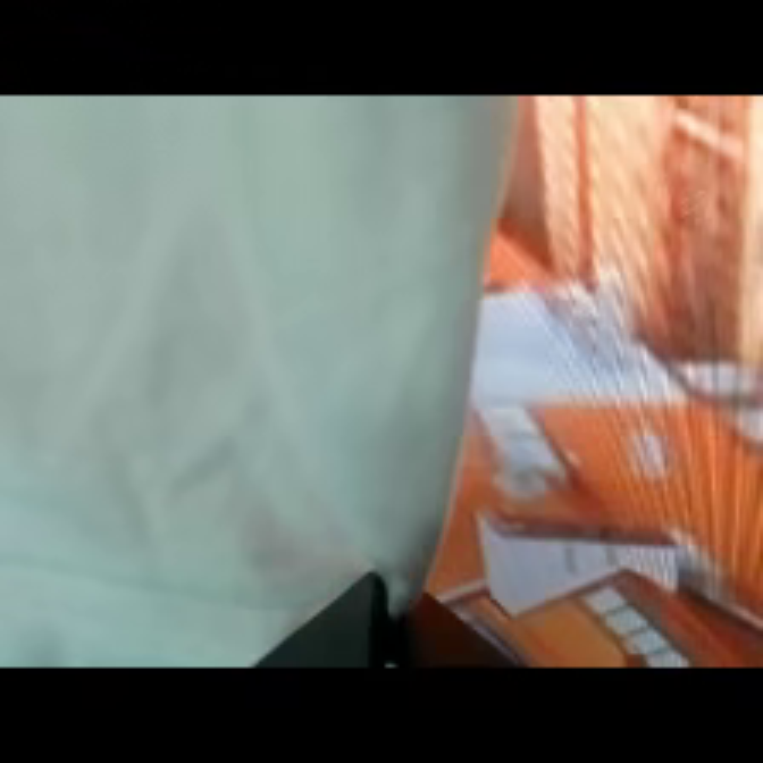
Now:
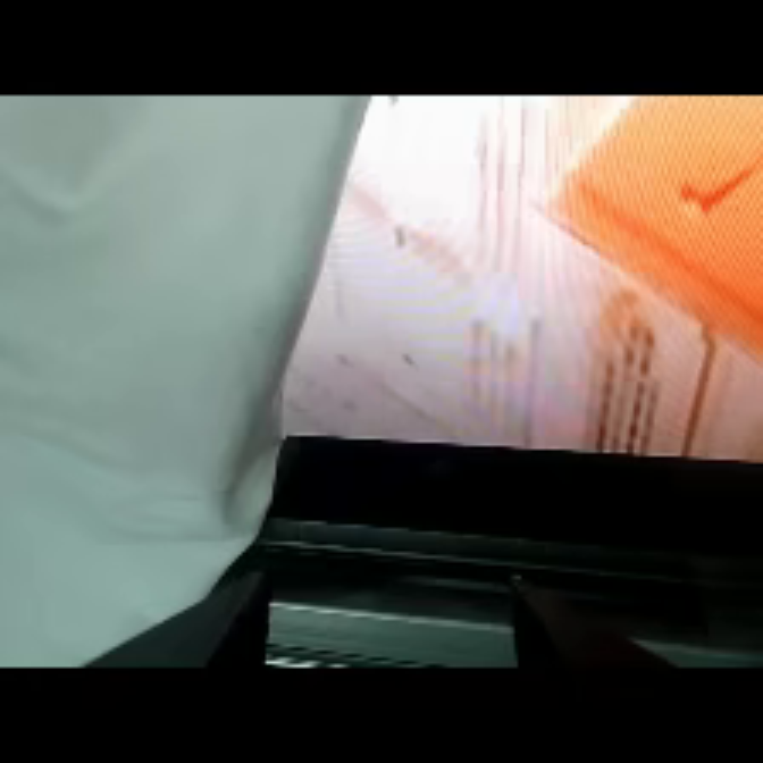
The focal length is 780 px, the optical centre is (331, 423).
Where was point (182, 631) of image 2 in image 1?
on the gripper
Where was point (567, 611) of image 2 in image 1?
on the gripper
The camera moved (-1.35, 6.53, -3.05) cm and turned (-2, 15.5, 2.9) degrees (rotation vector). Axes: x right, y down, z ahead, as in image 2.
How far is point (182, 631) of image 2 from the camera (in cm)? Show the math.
Same point in image 1: it moves with the camera, so can't triangulate
Depth ≈ 12.7 cm
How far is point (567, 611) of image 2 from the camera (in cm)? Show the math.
Same point in image 1: it moves with the camera, so can't triangulate
Depth ≈ 14.1 cm
